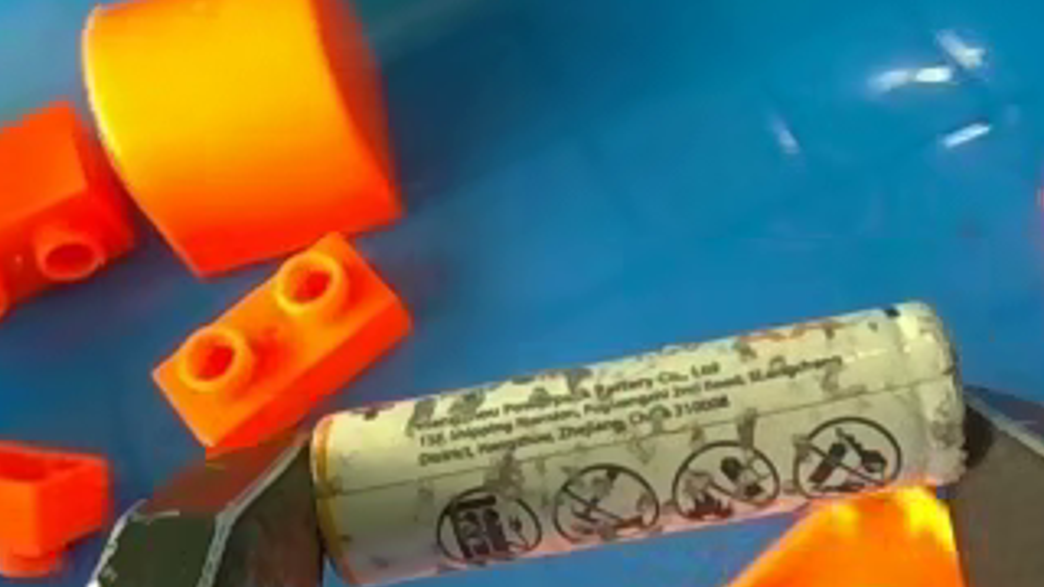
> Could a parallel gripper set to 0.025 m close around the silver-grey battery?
Yes
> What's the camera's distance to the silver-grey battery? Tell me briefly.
Depth: 0.095 m.
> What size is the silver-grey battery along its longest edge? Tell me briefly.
Somewhere around 0.047 m.
